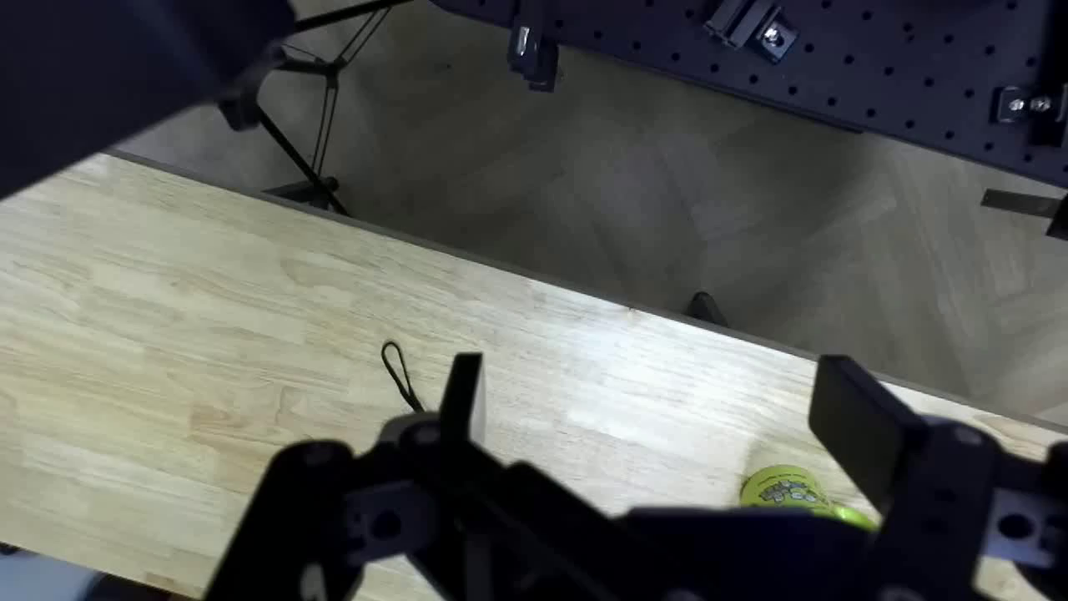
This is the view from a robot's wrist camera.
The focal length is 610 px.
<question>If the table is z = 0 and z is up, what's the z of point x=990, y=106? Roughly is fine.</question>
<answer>0.07 metres.</answer>
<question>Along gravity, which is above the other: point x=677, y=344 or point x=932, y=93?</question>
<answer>Point x=932, y=93.</answer>
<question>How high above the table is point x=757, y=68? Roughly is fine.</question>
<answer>0.07 metres.</answer>
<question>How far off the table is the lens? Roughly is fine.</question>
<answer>0.57 metres.</answer>
